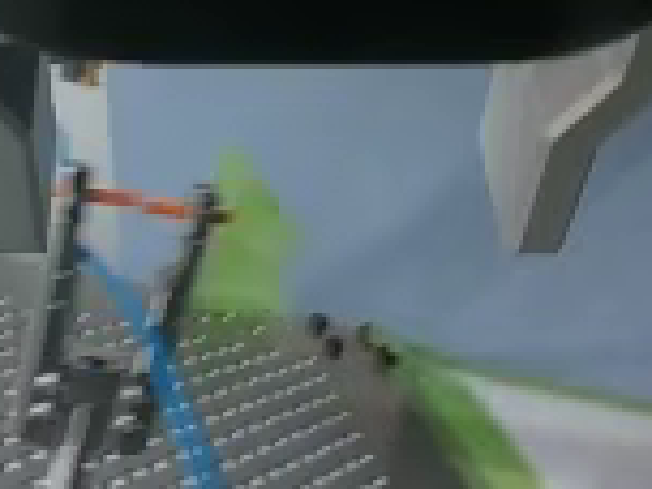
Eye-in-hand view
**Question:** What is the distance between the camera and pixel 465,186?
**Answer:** ~1.035 m

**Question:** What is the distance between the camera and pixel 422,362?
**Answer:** ~0.742 m

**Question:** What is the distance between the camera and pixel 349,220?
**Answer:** ~0.961 m

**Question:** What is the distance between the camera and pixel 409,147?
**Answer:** ~1.060 m

